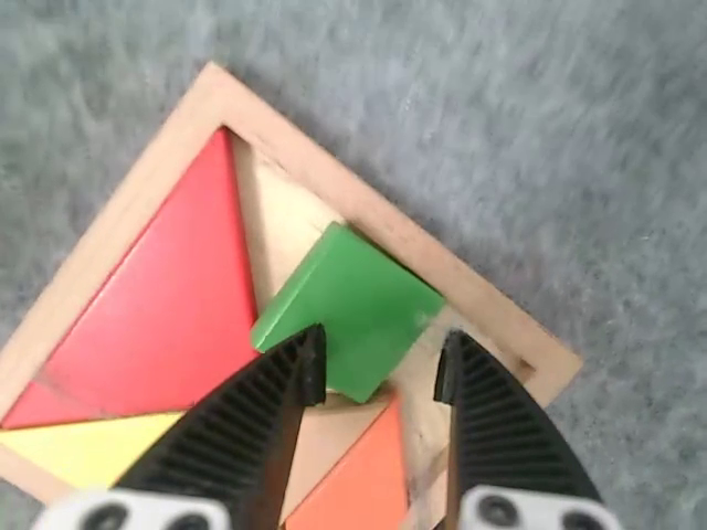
So how far away from us is the red triangle @ (155,309) in this picture, in centimetres?
13
How far would I have to move to get from the square wooden tray @ (331,183) to the orange triangle @ (354,486) in a straight line, in centimetres?
8
How far is the yellow triangle @ (88,453) from me, looking through this camera, in centimetres?
13
